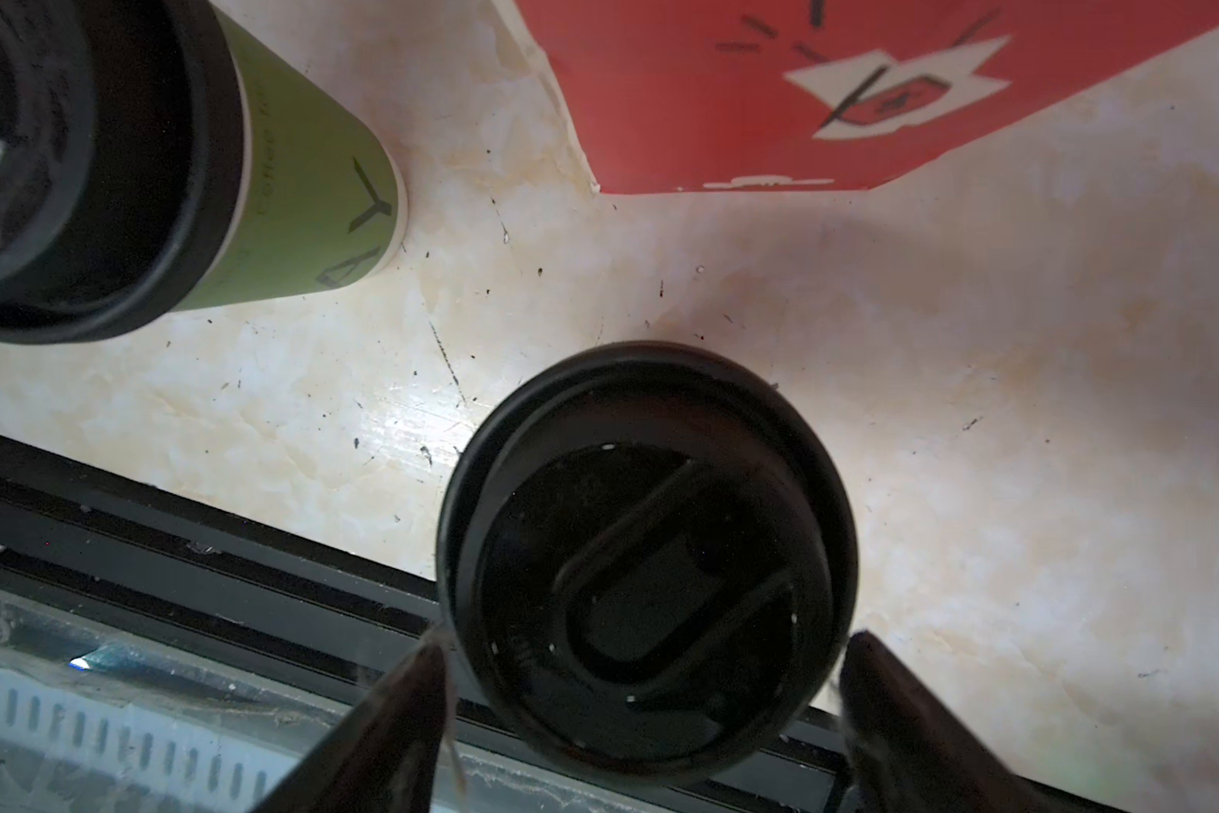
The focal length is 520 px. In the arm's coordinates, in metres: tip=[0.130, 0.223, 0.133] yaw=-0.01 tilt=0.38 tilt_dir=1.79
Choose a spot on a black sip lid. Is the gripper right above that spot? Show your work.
Black sip lid: pixel (648, 541)
Going straight down, the gripper lands at: (642, 652)
Gap right in the picture ≈ 0.001 m
Gap up in the picture ≈ 0.020 m
Picture right, in the arm's axes = (cos(yaw), sin(yaw)) = (cos(-0.01), sin(-0.01)) = (1.000, -0.010)
Picture up, in the arm's axes = (-sin(yaw), cos(yaw)) = (0.010, 1.000)
Move = gap right * picture right + gap up * picture up = 0.001 * (1.000, -0.010) + 0.020 * (0.010, 1.000) = (0.001, 0.020) m
Target = tip + move = (0.130, 0.223) + (0.001, 0.020) = (0.131, 0.243) m
Length of the move = sqrt(0.001^2 + 0.020^2) = 0.02002 m
Lined up (within 0.02 m)? 0.02002 >= 0.02, so no
